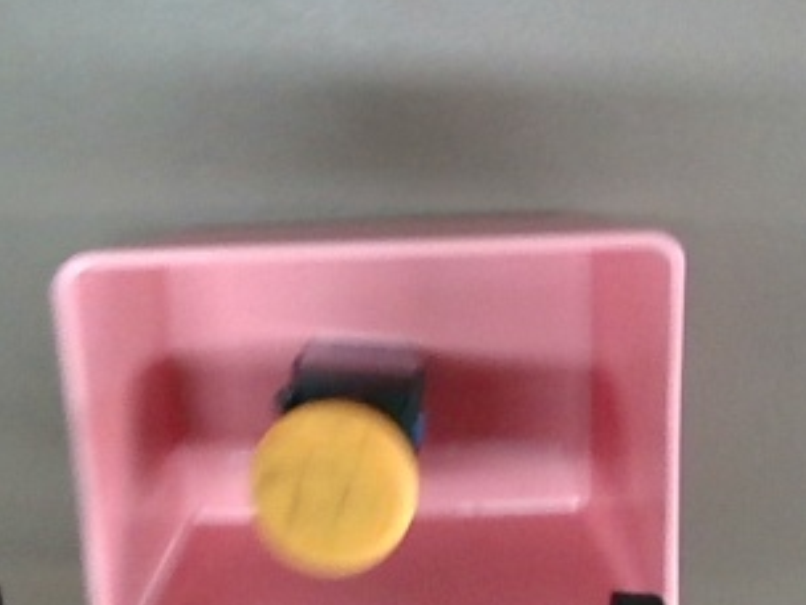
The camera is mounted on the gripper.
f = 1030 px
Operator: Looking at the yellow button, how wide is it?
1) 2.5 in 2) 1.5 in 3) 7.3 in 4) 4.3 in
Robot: 2
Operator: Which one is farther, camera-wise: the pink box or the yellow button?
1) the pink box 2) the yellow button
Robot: 1
